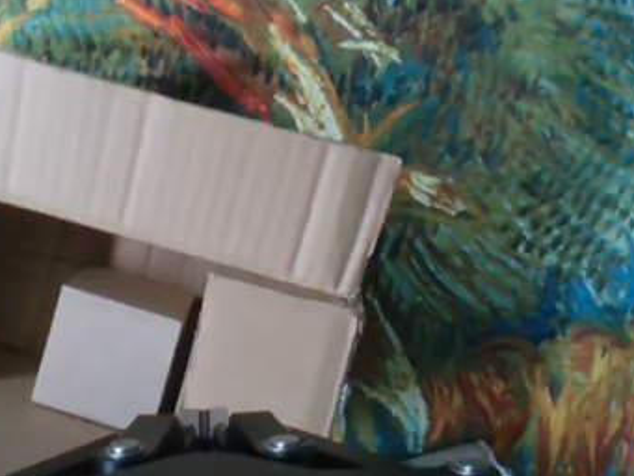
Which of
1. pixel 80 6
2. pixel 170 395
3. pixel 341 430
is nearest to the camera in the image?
pixel 170 395

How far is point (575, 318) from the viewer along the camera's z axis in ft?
1.468

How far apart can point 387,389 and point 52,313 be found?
0.179 metres

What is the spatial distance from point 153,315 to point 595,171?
23.1 cm

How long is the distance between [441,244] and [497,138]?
6.0 cm

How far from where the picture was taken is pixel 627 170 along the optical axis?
43.8 cm

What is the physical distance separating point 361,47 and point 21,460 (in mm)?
253

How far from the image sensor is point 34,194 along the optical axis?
0.291 meters

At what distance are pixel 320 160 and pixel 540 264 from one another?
0.654ft

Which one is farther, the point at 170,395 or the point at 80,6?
the point at 80,6

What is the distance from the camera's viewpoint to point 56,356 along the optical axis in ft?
1.243

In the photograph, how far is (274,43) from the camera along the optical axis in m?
0.426

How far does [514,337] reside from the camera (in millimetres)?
448

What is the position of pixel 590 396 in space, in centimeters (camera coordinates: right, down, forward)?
(13.7, 8.0, 45.3)

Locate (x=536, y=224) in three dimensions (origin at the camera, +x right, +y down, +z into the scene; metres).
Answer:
(0.110, -0.008, 0.441)

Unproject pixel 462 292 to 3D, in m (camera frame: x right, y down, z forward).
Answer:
(0.074, 0.028, 0.445)

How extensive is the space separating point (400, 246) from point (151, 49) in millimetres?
164

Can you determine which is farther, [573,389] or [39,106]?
[573,389]

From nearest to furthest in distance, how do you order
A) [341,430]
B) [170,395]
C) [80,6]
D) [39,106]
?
[39,106]
[170,395]
[80,6]
[341,430]

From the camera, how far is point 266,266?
29.7 cm

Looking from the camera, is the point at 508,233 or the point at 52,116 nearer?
the point at 52,116

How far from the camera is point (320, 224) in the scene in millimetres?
291

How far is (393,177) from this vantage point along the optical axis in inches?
11.31
